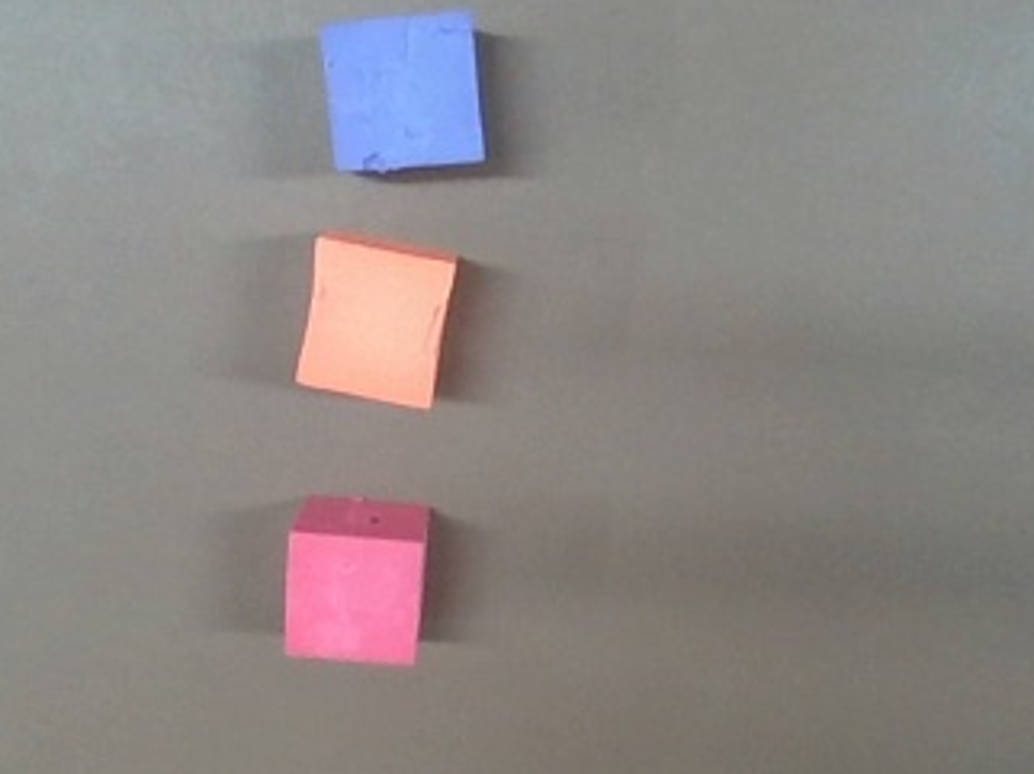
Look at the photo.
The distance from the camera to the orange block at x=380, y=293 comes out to 0.53 meters.
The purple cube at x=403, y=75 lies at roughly 0.51 meters from the camera.
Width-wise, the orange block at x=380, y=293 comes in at 0.05 meters.
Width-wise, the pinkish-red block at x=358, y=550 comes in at 0.06 meters.
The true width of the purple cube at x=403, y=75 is 0.06 meters.
